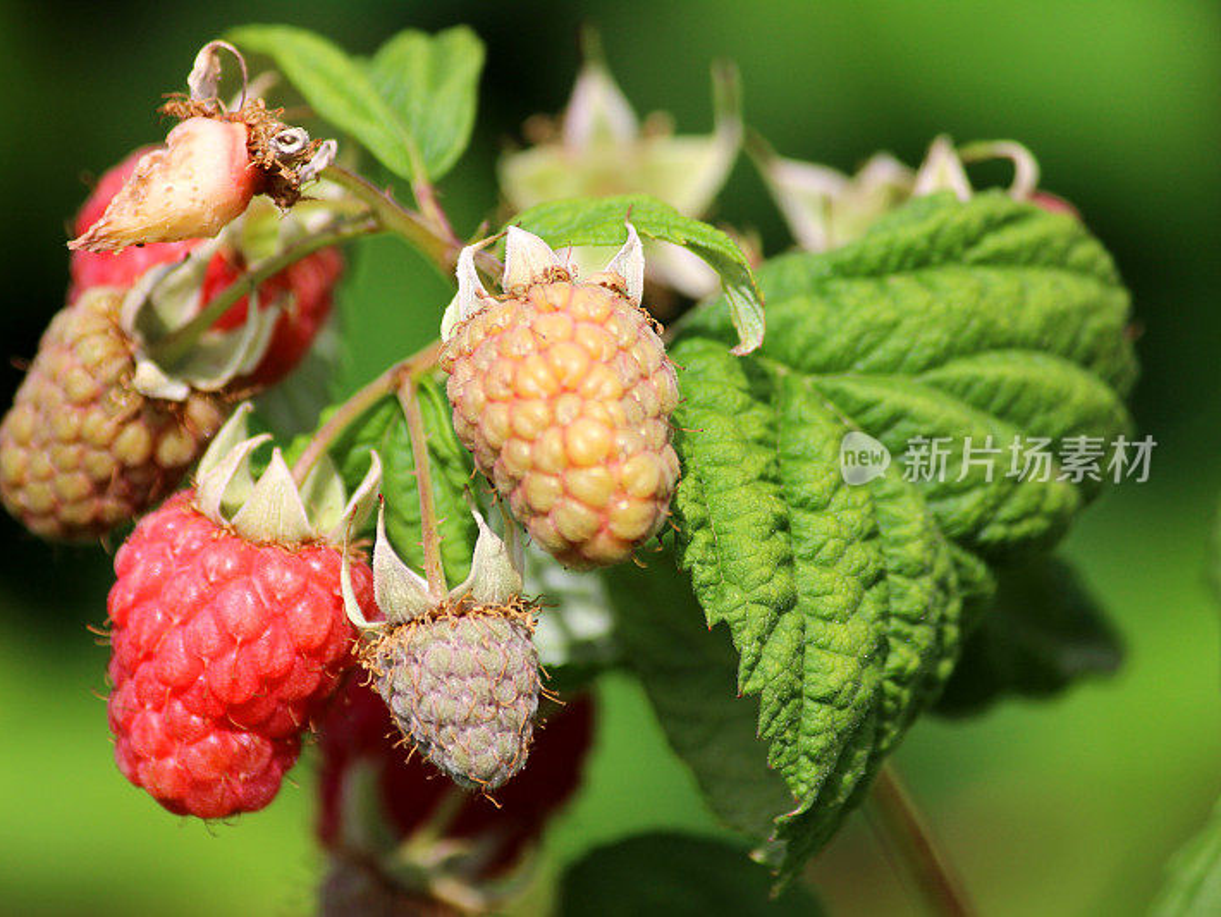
At full length, the raspberry seen at x=566, y=408 measures close to 2.4 cm.
The width across the red ripe raspberry seen at x=219, y=658 works out to 1.8 cm.
In camera coordinates, the red ripe raspberry seen at x=219, y=658 has a depth of 15.8 cm.
The raspberry seen at x=566, y=408 is approximately 1.5 cm in width.
The span of the green leaf seen at x=888, y=535 from edge to edge is 3.5 cm.
The estimated width of the green unripe raspberry seen at x=463, y=689 is 1.4 cm.
